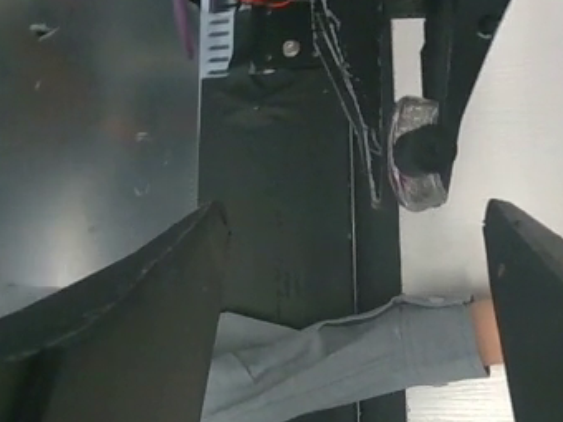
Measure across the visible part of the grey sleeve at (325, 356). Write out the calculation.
Actual span ≈ 5.6 cm
Endpoints: (316, 325), (339, 404)
Span in the image = sqrt((339 - 316)^2 + (404 - 325)^2) = 82 px
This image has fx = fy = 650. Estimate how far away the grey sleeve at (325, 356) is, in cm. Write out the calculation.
Depth = focal length * actual span / span in the image = 650 * 5.6 / 82 = 44.4 cm
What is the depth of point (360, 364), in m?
0.440
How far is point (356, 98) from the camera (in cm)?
22.9
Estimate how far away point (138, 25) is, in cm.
56.9
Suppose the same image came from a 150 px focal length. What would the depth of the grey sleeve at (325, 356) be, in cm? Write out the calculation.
Depth = focal length * actual span / span in the image = 150 * 5.6 / 82 = 10.2 cm
